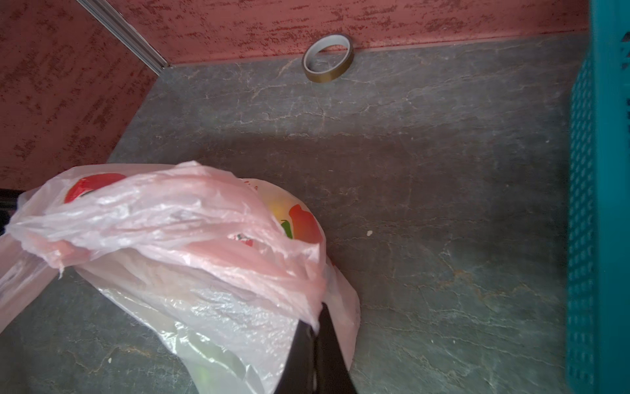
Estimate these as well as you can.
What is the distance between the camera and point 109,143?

23.7 inches

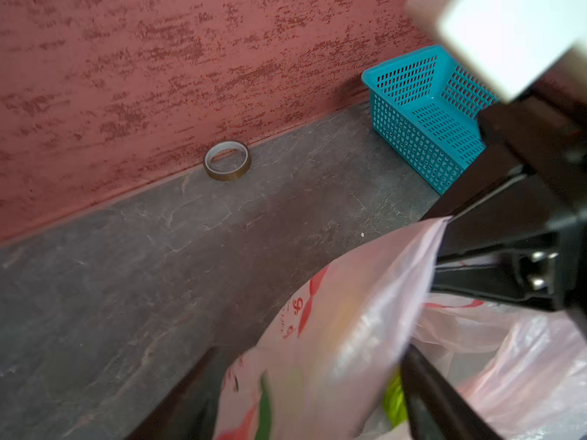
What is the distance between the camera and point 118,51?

13.8 inches

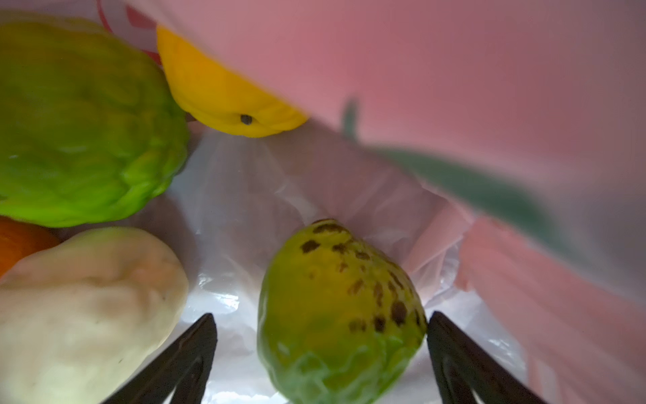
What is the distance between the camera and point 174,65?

3.3 inches

